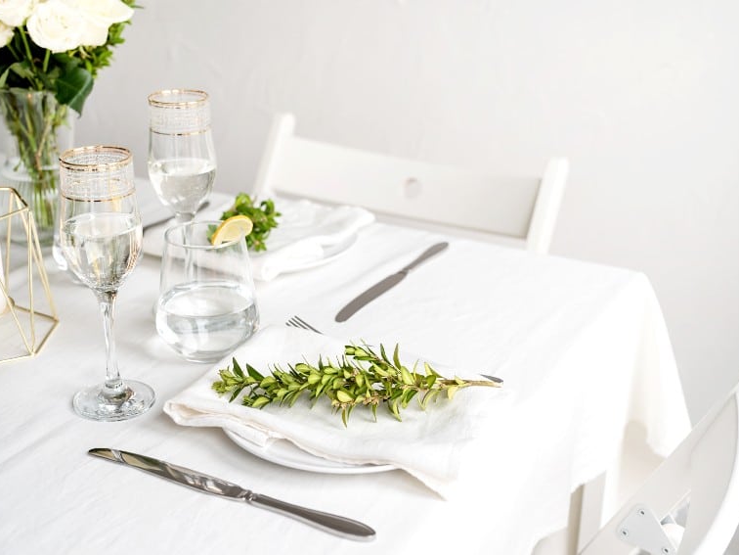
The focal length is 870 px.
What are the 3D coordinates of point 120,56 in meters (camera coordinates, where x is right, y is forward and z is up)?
(-0.69, 2.41, 0.62)

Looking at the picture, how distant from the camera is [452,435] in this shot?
691 mm

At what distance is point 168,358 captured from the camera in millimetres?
878

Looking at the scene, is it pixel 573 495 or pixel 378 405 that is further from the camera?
pixel 573 495

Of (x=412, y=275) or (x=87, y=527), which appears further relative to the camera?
(x=412, y=275)

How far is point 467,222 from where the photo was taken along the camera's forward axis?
141 centimetres

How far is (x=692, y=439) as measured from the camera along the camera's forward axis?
2.59ft

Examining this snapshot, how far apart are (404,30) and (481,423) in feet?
4.86

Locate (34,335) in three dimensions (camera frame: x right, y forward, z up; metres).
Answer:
(-0.35, 0.90, -0.06)

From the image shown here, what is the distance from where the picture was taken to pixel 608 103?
6.05 feet

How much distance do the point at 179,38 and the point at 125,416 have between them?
175 cm

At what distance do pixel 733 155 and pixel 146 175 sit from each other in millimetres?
1638

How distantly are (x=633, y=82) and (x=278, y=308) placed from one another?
113cm

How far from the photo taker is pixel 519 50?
190 cm

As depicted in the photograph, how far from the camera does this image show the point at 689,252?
1848mm

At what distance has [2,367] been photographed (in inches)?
33.9

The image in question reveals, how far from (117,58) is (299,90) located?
600 mm

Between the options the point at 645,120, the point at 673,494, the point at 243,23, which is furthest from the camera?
the point at 243,23

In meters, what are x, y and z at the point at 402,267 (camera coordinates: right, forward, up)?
(0.04, 1.12, 0.01)

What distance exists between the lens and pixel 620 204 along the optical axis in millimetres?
1901

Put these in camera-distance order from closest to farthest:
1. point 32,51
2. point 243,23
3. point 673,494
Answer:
point 673,494
point 32,51
point 243,23

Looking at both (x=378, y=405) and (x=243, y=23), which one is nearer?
(x=378, y=405)

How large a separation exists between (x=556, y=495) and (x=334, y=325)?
0.95 ft
